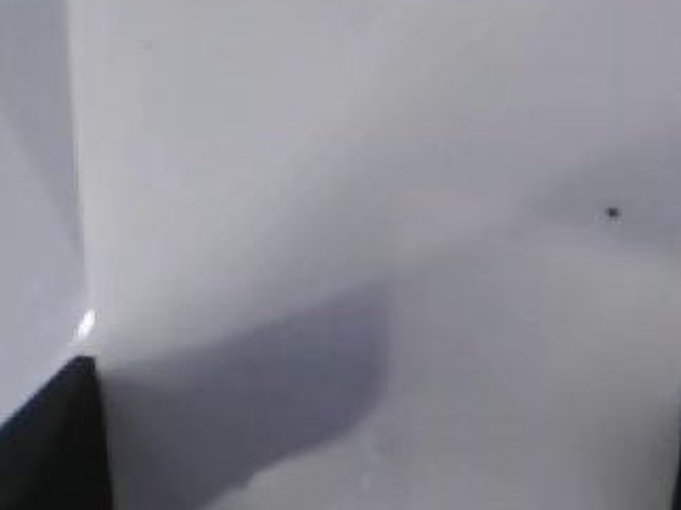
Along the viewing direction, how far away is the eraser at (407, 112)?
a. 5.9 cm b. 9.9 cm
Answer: b
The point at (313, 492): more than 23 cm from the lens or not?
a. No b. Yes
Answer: a
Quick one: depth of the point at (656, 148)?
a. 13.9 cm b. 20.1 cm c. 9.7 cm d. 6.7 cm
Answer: c
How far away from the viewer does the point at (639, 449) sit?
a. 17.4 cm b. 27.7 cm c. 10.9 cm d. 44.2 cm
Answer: c
